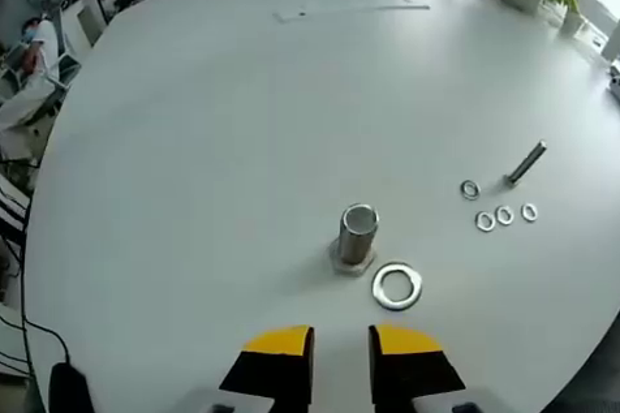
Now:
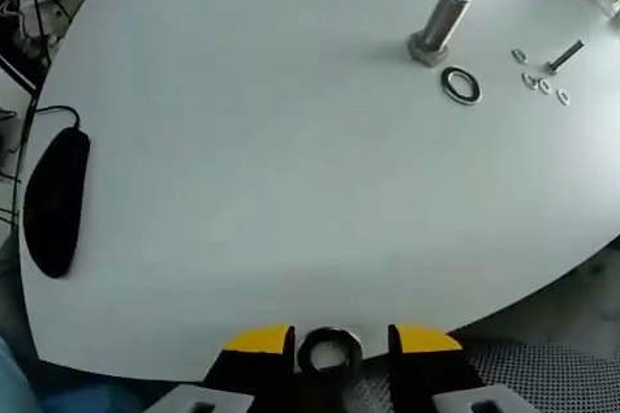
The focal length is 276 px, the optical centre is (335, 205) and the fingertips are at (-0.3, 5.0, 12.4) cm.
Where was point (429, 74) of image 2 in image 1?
[357, 287]
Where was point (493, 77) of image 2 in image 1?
[439, 242]
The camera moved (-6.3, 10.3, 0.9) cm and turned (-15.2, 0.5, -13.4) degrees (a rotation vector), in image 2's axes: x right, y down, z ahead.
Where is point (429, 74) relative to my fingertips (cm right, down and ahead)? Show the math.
Same point in image 1: (357, 287)
Lens distortion: too large to triangulate
Depth ≈ 17.7 cm
Right of the camera ≈ 6.8 cm
Down from the camera ≈ -9.6 cm
From the fingertips = (right, down, depth) − fingertips = (6.8, -9.6, 17.7) − (-0.3, 5.0, 12.4) = (7.1, -14.6, 5.3) cm
Is that point where the fingertips would close? no
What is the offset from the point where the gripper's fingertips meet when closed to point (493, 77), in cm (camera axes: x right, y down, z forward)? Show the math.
Same point in image 1: (439, 242)
Lens distortion: too large to triangulate
Depth ≈ 18.6 cm
Right of the camera ≈ 13.2 cm
Down from the camera ≈ -10.8 cm
From the fingertips = (right, down, depth) − fingertips = (13.2, -10.8, 18.6) − (-0.3, 5.0, 12.4) = (13.5, -15.8, 6.2) cm
Is that point where the fingertips would close? no
